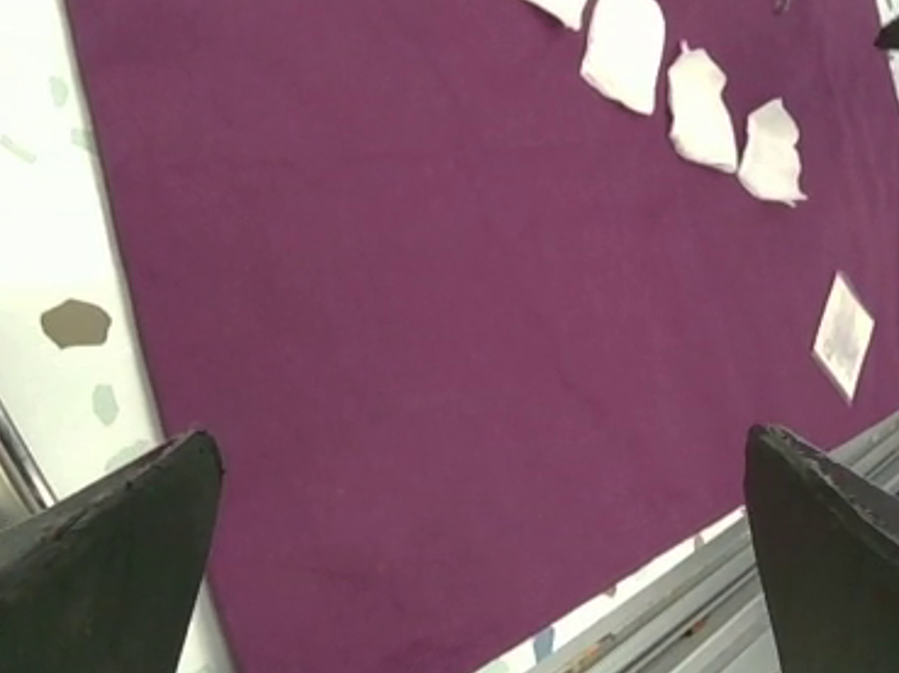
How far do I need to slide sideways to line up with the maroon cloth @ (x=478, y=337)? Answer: Left 0.013 m.
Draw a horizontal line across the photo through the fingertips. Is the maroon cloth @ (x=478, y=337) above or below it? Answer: Above.
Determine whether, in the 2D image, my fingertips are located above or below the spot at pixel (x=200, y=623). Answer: Above.
